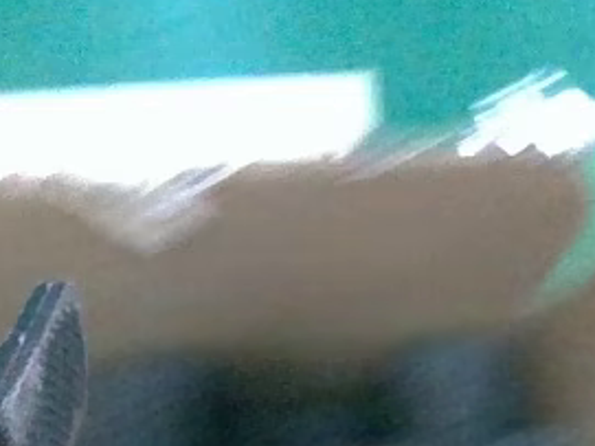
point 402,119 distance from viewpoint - 49.5 cm
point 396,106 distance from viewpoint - 49.7 cm
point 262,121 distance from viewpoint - 49.0 cm
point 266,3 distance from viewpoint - 51.3 cm
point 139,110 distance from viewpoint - 48.9 cm
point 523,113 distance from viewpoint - 50.0 cm
